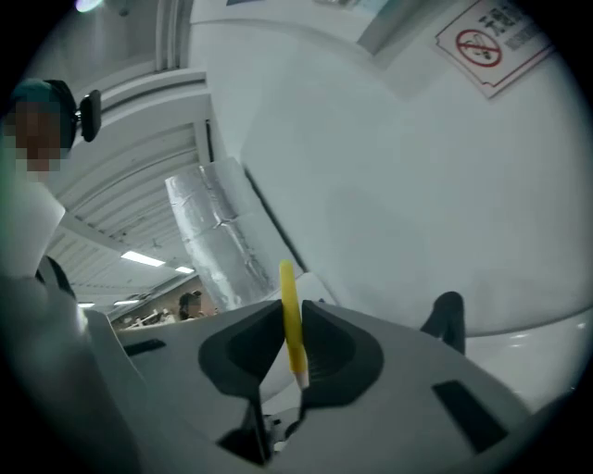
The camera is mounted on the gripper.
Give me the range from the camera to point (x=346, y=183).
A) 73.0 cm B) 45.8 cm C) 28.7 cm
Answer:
C
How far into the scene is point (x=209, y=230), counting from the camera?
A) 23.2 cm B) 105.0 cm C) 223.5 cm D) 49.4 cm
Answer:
D
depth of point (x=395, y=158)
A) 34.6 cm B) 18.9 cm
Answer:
B
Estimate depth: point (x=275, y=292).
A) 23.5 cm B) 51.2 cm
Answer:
B
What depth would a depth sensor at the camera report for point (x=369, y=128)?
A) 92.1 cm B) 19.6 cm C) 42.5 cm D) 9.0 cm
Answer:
B
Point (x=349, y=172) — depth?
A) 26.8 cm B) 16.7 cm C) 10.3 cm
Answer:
A
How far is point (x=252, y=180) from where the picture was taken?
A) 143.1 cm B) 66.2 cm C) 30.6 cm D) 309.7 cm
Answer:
B
